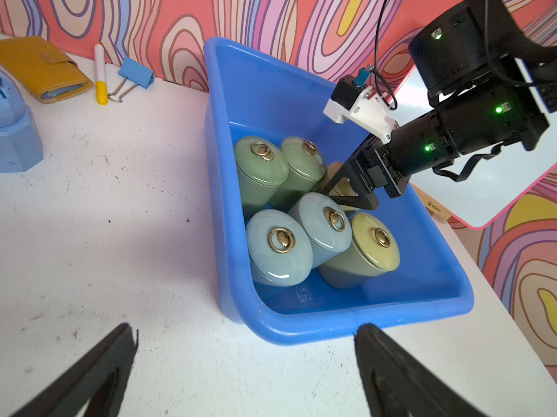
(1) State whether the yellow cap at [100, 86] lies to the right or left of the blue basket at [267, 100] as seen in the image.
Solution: left
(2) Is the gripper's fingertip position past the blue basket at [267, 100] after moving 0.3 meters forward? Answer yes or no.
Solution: No.
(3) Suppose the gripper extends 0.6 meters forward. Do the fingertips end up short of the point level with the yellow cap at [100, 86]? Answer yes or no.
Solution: No.
